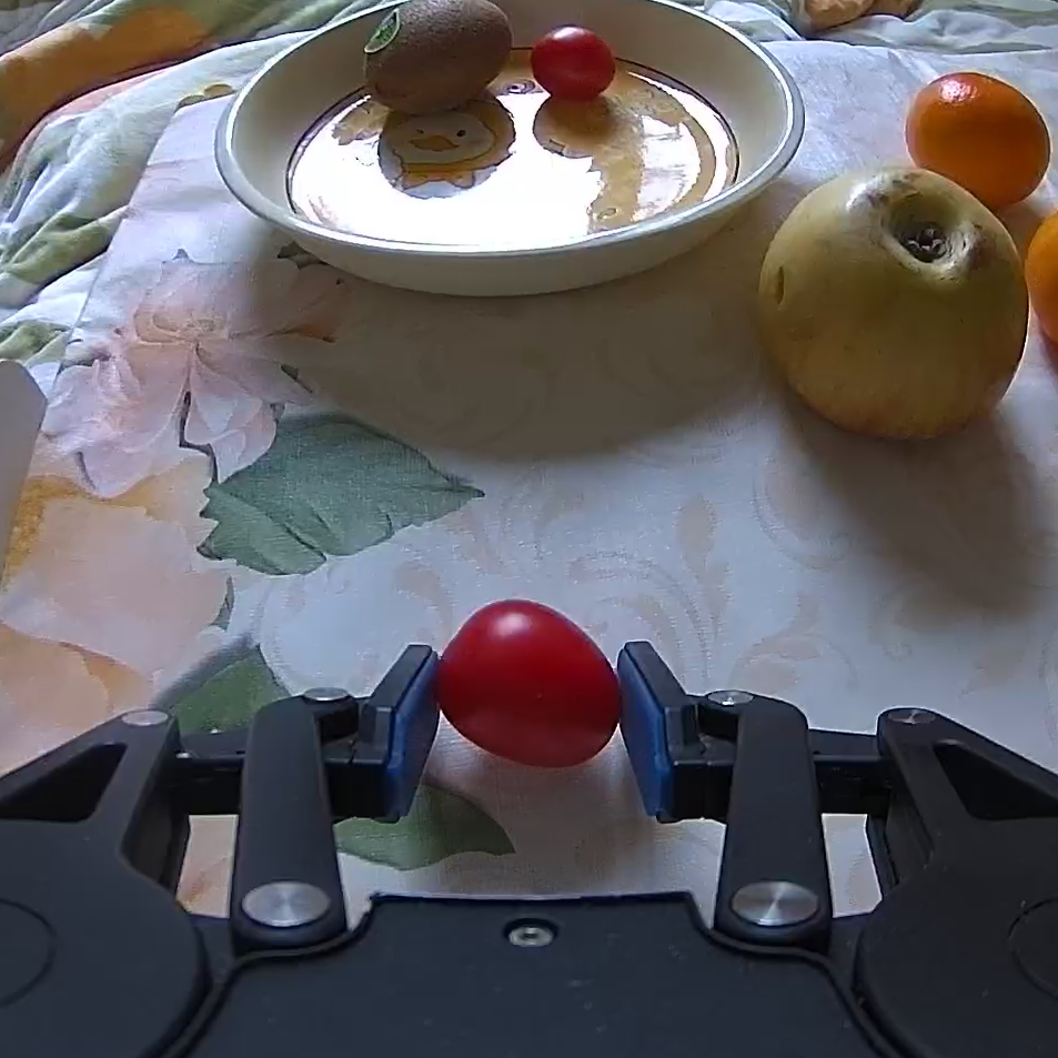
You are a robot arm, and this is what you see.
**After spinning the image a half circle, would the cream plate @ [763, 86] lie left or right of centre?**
left

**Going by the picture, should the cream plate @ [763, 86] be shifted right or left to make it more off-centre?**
right

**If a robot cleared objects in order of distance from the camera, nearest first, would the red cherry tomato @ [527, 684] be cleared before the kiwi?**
yes

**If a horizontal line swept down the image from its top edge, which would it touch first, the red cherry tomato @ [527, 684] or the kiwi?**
the kiwi

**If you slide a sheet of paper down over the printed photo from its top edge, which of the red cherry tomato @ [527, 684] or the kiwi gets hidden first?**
the kiwi

